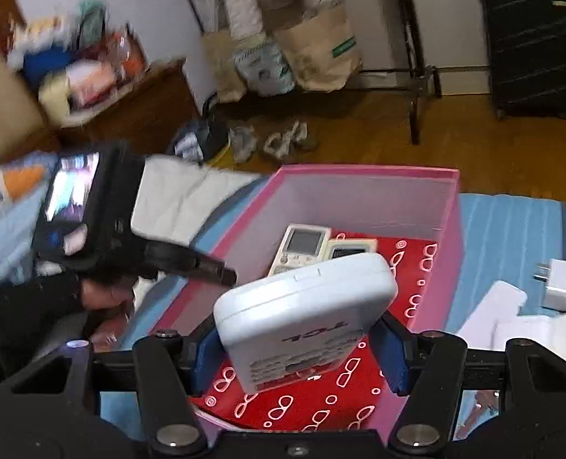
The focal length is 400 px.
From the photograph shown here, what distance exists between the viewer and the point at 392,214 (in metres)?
0.432

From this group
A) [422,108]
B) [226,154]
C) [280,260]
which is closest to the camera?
[280,260]

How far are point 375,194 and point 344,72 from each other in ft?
4.119

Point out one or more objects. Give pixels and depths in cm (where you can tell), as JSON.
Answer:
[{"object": "pink box", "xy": [450, 230], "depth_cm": 34.2}, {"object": "white TCL remote", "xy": [302, 318]}]

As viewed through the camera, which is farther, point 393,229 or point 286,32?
point 286,32

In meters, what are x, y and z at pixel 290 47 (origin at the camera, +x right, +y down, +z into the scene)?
(0.025, -0.718, 1.482)

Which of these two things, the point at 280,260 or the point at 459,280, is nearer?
the point at 459,280

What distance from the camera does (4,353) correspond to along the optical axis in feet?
0.687

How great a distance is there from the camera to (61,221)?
0.805 feet

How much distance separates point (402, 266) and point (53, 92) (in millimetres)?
1177

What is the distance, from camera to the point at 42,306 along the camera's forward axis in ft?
0.770

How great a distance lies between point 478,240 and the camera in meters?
0.429

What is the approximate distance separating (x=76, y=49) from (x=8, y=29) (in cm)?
27.3

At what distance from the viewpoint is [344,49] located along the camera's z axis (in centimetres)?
151.0

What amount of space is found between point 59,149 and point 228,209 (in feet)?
2.767

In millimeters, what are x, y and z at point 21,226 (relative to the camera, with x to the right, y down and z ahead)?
(-576, -7, 759)

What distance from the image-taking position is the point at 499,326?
0.306 m

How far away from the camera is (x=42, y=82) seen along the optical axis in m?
1.067
